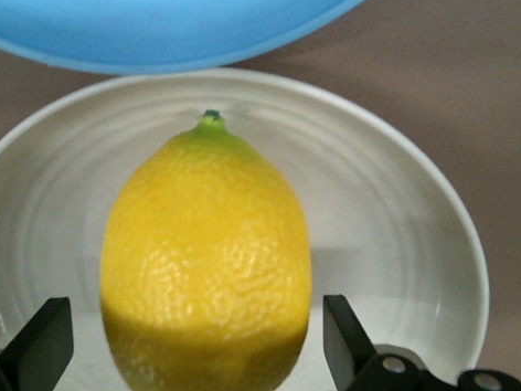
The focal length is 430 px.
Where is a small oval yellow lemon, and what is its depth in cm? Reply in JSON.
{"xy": [205, 266], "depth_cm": 11.0}
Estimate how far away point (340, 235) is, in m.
0.156
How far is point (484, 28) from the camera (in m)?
0.129
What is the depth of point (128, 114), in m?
0.138
